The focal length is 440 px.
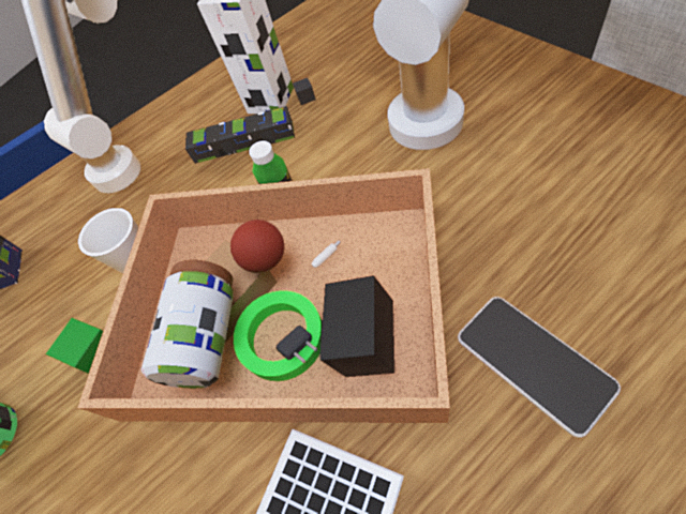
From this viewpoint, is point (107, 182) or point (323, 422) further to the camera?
point (107, 182)

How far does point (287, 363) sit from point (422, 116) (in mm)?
409

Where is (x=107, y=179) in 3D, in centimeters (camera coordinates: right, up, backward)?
(-39.7, 13.1, -73.5)

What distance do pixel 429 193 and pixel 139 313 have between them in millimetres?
411

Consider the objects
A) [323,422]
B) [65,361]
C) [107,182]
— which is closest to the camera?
[323,422]

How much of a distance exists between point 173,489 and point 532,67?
810 mm

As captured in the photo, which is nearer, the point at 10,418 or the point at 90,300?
the point at 10,418

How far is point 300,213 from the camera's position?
644 millimetres

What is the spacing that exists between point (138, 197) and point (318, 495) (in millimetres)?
561

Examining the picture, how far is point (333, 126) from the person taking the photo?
2.456ft

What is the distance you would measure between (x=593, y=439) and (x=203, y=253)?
54.4 centimetres

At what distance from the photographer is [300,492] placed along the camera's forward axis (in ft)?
1.475

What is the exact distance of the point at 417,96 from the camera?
2.058 feet

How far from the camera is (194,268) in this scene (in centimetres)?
49.0

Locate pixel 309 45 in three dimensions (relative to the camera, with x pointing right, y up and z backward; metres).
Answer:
(-0.069, 0.430, -0.886)

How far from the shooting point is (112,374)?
523 mm

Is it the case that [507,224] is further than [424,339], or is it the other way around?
[507,224]

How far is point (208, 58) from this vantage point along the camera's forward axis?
7.376 feet

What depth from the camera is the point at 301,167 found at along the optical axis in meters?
0.713

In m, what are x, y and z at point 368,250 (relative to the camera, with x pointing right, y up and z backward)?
(0.035, 0.010, -0.604)

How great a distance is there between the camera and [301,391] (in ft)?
1.700

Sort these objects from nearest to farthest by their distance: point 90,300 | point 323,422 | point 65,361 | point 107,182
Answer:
point 323,422 < point 65,361 < point 90,300 < point 107,182

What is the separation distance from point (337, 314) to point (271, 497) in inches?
7.88
